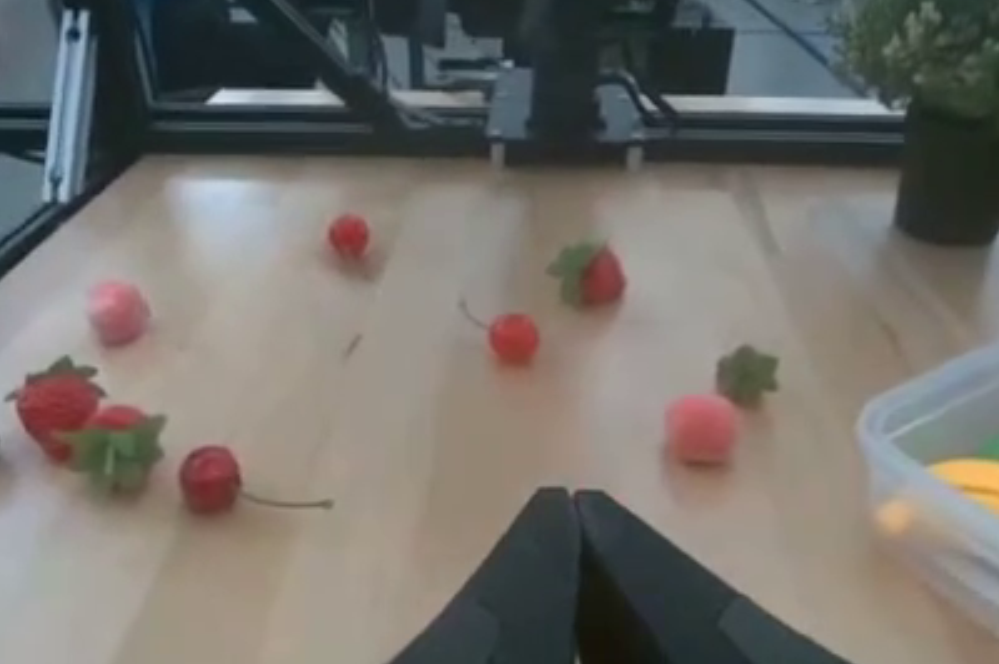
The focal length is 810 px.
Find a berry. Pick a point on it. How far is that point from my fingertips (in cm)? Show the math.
Where the fingertips would meet: pixel (578, 541), depth ≈ 10.9 cm
Berry: pixel (58, 395), depth ≈ 34.6 cm
Ahead = object depth − fingertip depth = 34.6 − 10.9 = 23.7 cm
Right of the fingertips ≈ -20.1 cm
Down from the fingertips ≈ -2.2 cm
Distance = √(ahead² + right² + down²) = √(23.7² + (-20.1)² + (-2.2)²) = 31.2 cm
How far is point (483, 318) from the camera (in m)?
0.452
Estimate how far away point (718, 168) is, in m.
0.648
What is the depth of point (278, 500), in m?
0.332
